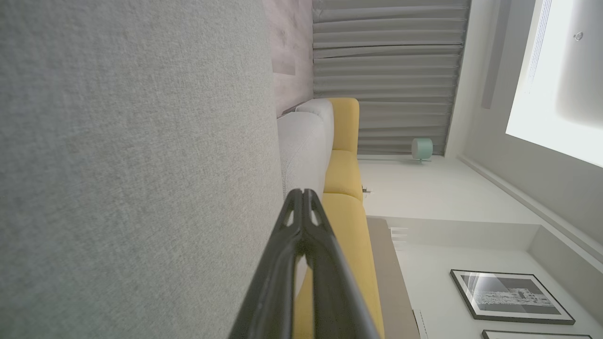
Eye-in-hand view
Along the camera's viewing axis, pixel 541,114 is 7 ft out.
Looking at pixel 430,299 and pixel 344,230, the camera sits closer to pixel 344,230.
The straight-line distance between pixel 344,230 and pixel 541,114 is 8 ft.
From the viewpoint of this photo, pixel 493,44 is 9 ft away.
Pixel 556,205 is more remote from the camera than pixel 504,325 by 2 ft.
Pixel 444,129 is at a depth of 11 ft.
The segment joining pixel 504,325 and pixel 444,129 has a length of 9 ft.
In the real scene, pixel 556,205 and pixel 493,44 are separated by 7 ft, point to point.
